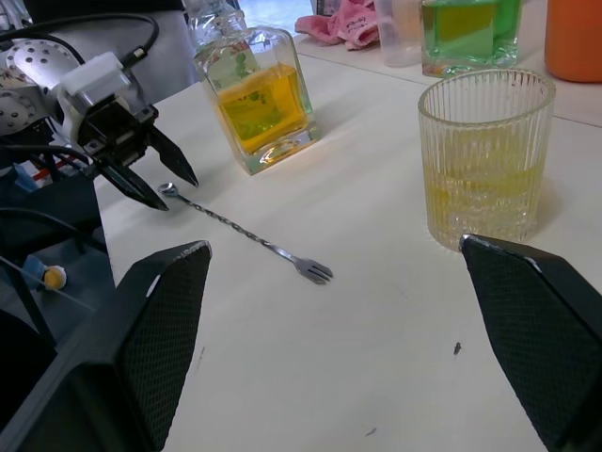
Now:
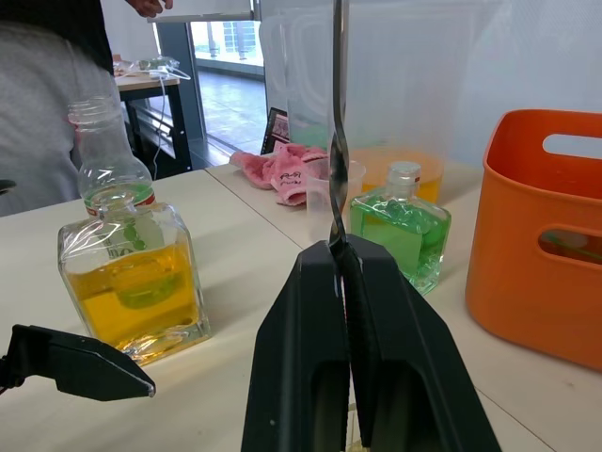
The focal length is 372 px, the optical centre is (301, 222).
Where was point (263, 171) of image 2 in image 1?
[329, 28]
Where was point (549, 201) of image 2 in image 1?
out of view
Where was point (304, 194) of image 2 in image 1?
[374, 31]
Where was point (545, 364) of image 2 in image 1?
out of view
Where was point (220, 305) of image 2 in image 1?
[321, 121]
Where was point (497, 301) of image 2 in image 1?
[576, 41]
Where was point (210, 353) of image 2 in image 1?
[323, 147]
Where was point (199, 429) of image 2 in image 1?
[331, 183]
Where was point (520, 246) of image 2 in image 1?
out of view
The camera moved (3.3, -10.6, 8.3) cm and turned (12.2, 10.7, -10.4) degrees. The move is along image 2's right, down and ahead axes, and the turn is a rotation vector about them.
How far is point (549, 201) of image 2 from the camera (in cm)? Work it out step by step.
In image 1: out of view, so can't triangulate
Depth ≈ 23.6 cm
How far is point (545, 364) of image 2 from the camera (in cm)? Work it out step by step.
In image 1: out of view, so can't triangulate
Depth ≈ 29.2 cm
